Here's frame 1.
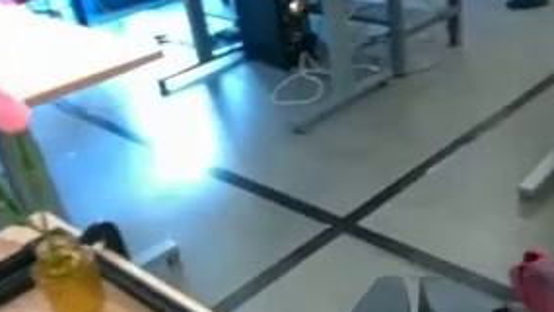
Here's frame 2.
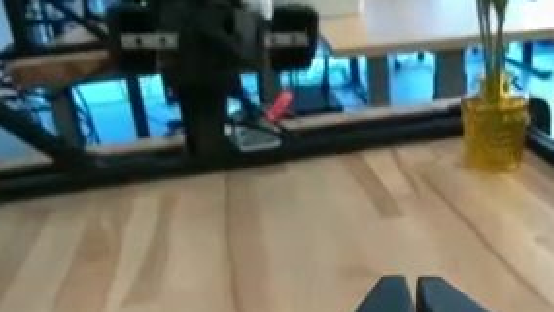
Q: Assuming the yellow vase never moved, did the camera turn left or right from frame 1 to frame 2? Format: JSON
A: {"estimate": "left"}
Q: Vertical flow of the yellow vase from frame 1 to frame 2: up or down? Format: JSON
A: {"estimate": "up"}
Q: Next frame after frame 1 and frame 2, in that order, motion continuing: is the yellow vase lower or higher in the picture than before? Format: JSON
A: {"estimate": "higher"}
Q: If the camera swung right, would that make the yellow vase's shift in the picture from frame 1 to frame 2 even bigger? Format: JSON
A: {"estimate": "no"}
